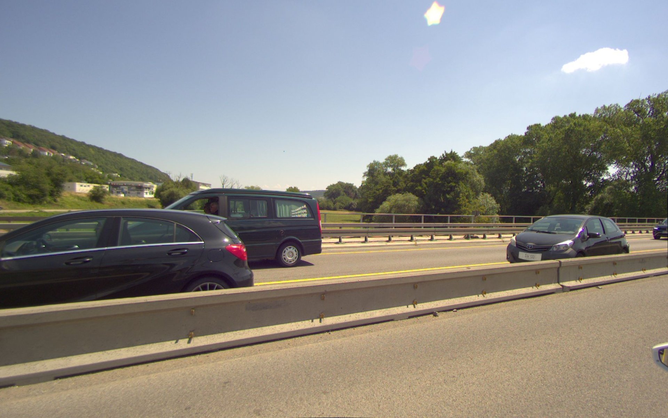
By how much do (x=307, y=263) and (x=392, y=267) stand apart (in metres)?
2.26

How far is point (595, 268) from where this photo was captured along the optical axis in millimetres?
7592

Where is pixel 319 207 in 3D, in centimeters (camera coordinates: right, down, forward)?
(-46, -10, 937)

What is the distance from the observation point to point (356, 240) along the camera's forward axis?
14.6m

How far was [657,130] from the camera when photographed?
185 ft

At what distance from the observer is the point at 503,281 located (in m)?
6.06

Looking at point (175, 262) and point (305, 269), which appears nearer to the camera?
point (175, 262)

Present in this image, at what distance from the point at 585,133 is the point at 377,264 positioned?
8863 centimetres

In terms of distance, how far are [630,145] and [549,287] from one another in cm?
6965

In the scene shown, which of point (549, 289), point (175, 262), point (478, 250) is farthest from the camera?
point (478, 250)

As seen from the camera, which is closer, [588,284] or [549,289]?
[549,289]

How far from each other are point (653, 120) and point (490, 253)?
221 ft

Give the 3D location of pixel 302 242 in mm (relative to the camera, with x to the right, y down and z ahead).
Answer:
(-896, 802, 9121)

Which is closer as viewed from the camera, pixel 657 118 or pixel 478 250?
pixel 478 250

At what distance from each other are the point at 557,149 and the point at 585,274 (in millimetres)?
85847

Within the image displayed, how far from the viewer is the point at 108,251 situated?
384 cm

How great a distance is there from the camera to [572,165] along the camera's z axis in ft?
256

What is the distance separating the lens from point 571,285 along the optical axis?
6.99 metres

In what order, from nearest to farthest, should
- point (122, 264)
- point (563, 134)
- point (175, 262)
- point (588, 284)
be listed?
point (122, 264)
point (175, 262)
point (588, 284)
point (563, 134)

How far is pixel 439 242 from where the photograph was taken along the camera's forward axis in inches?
620

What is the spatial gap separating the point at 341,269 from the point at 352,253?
9.15 ft

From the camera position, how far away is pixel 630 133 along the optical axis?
58995mm

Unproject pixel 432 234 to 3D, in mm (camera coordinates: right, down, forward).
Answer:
(5119, 1171, 18211)
